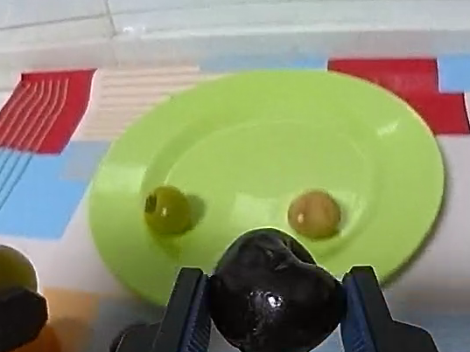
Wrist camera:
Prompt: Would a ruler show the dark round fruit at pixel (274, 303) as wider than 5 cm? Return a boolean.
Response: false

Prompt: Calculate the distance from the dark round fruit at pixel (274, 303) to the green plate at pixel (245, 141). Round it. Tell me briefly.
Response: Around 27 cm, point to point.

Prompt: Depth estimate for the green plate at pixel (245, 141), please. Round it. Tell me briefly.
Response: Approximately 37 cm.

